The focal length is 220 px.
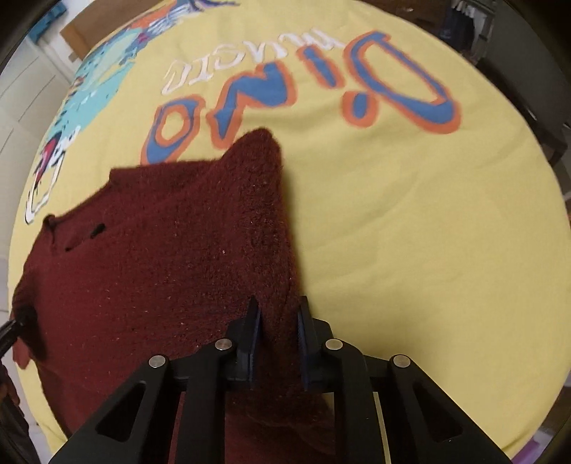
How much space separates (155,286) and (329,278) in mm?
115

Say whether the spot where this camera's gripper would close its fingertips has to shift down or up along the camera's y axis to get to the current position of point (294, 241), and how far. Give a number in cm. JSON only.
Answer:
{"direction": "up", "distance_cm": 3.8}

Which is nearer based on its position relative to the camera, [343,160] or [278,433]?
[278,433]

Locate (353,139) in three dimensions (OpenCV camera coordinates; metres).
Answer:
(0.054, -0.079, 0.146)

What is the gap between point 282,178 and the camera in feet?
0.491

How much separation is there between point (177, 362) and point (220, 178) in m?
0.109

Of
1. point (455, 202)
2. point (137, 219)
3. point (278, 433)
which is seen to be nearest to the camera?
point (278, 433)

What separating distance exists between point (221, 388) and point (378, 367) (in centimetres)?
5.7

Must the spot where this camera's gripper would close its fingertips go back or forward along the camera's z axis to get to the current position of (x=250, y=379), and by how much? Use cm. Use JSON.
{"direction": "back", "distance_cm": 6.4}

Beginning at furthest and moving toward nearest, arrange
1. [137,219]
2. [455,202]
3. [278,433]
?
[137,219], [455,202], [278,433]

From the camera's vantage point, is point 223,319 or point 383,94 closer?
point 223,319

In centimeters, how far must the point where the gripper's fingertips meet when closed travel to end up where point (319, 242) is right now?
4.4

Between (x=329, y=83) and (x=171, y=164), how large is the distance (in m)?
0.164

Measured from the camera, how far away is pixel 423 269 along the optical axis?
0.120m

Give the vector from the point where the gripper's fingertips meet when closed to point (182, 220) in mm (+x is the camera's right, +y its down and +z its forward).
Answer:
(-68, -52, 8)

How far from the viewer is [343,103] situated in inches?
6.05

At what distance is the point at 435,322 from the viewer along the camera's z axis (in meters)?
0.111

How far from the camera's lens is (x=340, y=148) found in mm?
147

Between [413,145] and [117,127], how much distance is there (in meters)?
0.363

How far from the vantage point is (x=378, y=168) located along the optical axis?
140mm

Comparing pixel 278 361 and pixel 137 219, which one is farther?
pixel 137 219

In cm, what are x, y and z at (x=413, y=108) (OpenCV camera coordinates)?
(12.1, -12.5, 14.7)

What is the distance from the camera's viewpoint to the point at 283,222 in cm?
12.4

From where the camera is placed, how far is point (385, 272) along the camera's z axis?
4.91 inches

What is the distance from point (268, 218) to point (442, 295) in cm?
12.3

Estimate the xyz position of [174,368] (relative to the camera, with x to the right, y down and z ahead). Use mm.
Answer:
(-40, 47, 65)

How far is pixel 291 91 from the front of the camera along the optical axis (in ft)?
0.560
